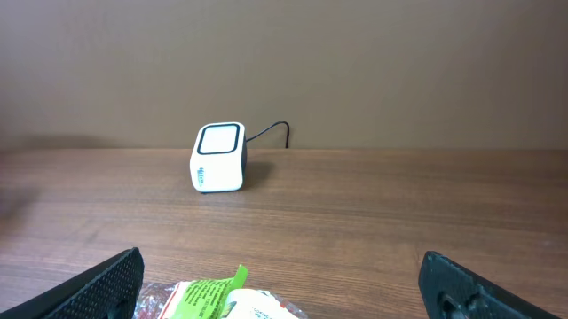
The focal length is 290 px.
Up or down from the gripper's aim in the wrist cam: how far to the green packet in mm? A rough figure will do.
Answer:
Down by 155 mm
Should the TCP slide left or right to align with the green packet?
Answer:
Left
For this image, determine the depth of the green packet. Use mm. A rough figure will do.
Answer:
Around 263 mm
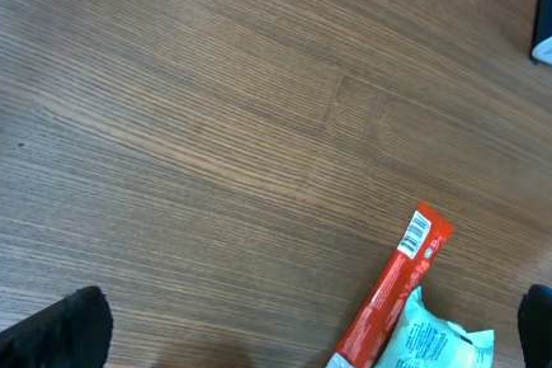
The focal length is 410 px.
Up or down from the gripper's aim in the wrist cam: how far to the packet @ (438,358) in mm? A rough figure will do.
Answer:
Down by 162 mm
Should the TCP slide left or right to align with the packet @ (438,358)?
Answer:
Right
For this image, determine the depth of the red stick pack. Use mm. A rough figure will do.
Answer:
Around 310 mm
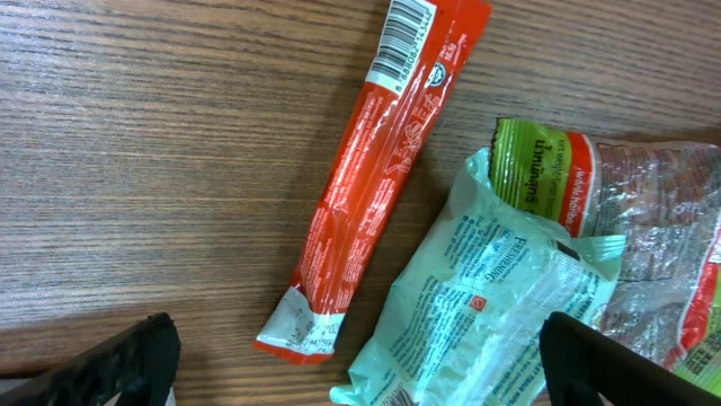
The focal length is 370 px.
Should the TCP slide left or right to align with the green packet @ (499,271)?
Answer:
Right
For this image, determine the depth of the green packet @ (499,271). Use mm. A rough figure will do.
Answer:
Around 124 mm
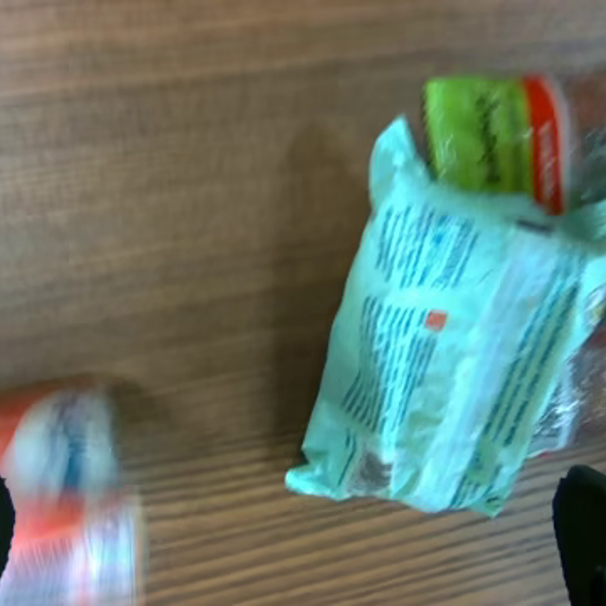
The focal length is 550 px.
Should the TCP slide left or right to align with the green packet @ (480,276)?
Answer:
Right
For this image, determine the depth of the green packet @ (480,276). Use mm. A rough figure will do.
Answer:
Around 145 mm
